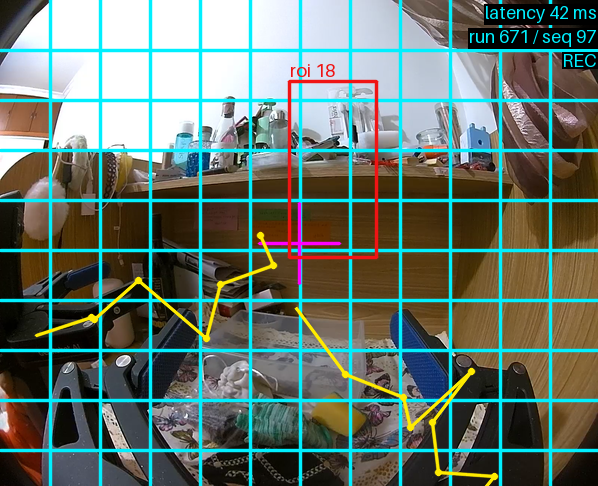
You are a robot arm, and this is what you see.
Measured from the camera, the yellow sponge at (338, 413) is 22 cm away.
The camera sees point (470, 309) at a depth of 36 cm.
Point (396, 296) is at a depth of 50 cm.
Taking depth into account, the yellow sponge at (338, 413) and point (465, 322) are 34 cm apart.
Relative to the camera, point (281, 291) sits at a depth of 58 cm.
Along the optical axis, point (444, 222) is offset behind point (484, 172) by 21 cm.
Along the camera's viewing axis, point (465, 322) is 37 cm out.
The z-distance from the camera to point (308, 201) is 53 cm.
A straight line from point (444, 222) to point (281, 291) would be 43 cm long.
